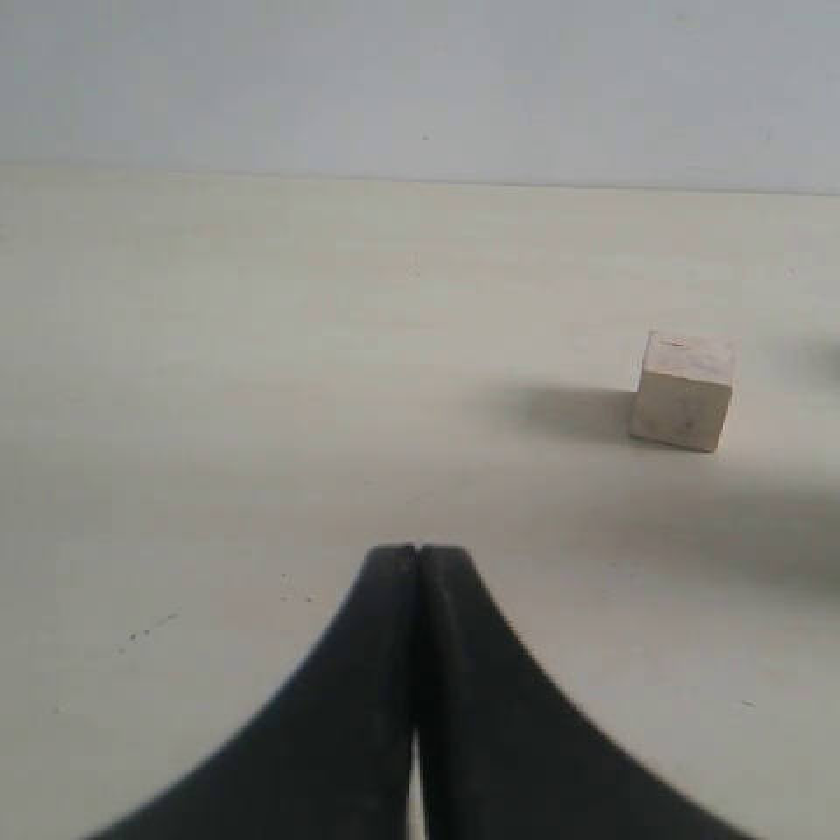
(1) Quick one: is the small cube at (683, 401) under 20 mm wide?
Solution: no
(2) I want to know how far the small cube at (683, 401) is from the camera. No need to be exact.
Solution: 40 cm
